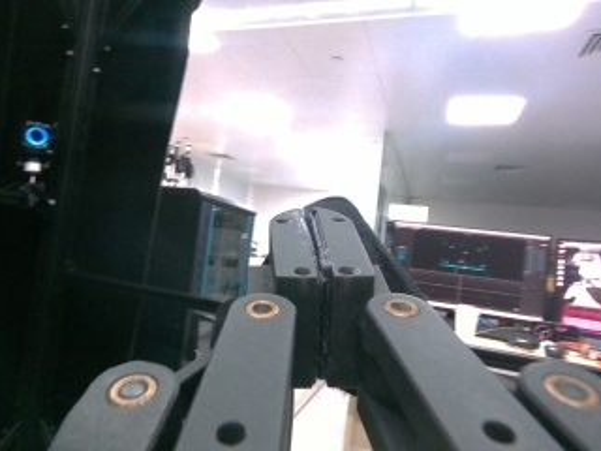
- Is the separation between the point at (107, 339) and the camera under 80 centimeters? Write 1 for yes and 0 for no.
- 0
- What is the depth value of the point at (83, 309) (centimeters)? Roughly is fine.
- Estimated at 135 centimeters.
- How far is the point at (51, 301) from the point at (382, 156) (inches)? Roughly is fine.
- Around 170 inches, point to point.
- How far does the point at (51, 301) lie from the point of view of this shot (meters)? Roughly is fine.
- 1.31 meters, roughly.
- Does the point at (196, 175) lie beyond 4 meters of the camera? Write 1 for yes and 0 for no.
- 1
